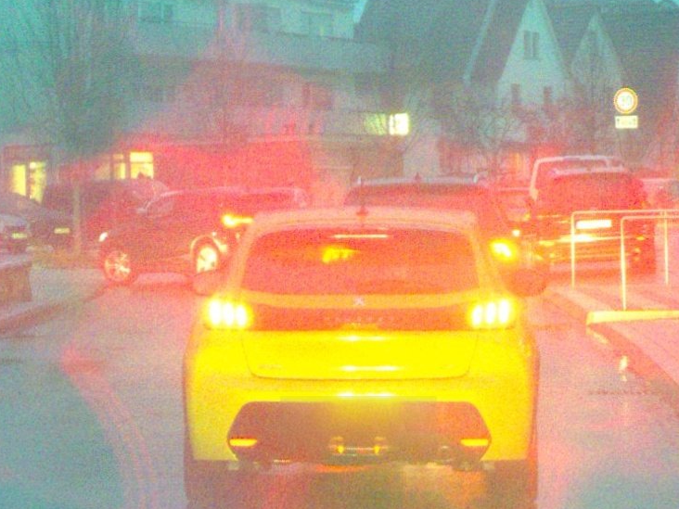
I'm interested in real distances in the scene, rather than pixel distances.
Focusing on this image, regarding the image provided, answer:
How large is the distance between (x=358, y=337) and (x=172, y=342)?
87cm

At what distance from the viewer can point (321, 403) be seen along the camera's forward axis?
14523 mm

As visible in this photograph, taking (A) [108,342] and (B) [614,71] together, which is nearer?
(A) [108,342]

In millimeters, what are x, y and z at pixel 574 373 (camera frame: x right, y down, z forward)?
(1078, 539, 14558)

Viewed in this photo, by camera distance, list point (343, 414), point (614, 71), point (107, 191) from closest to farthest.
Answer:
point (343, 414) < point (107, 191) < point (614, 71)

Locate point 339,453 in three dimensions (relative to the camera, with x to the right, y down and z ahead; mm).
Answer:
(3, 903, 14511)

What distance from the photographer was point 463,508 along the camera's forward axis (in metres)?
14.5

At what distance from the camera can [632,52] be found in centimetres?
7720

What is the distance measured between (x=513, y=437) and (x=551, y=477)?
261 millimetres

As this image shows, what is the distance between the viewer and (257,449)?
1460 cm

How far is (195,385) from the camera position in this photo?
47.7 feet

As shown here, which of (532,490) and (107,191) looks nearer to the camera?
(532,490)

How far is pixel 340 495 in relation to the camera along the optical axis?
14497 millimetres

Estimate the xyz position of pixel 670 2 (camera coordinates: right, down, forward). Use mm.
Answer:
(8043, -6078, 77061)

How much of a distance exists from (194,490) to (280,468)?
16.3 inches

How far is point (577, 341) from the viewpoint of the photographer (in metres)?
14.4

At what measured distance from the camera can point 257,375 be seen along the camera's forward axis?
14.7m

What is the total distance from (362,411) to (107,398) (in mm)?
1174

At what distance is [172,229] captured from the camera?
14.6m

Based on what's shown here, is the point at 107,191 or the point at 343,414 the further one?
the point at 107,191

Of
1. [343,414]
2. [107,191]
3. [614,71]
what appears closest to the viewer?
[343,414]

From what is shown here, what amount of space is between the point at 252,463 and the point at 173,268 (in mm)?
959

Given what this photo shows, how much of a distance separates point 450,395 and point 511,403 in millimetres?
288
